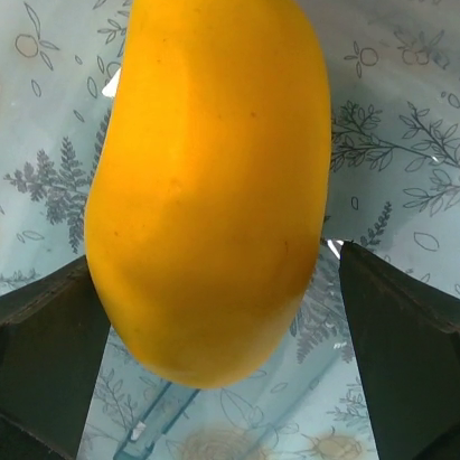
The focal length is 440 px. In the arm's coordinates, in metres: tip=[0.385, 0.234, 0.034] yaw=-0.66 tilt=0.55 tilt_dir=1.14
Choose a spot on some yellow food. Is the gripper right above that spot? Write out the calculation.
Yellow food: pixel (206, 203)
Where the gripper would land: (229, 252)
Error right in the picture ~ 0.001 m
Error up in the picture ~ 0.034 m
Picture right, in the arm's axes = (cos(yaw), sin(yaw)) = (cos(-0.66), sin(-0.66)) = (0.790, -0.613)
Picture up, in the arm's axes = (-sin(yaw), cos(yaw)) = (0.613, 0.790)
Move = error right * picture right + error up * picture up = 0.001 * (0.790, -0.613) + 0.034 * (0.613, 0.790) = (0.022, 0.026) m
Target = tip + move = (0.385, 0.234) + (0.022, 0.026) = (0.407, 0.260) m
Distance to move = sqrt(0.022**2 + 0.026**2) = 0.034 m
Lined up (within 0.02 m)? 0.034 >= 0.02, so no
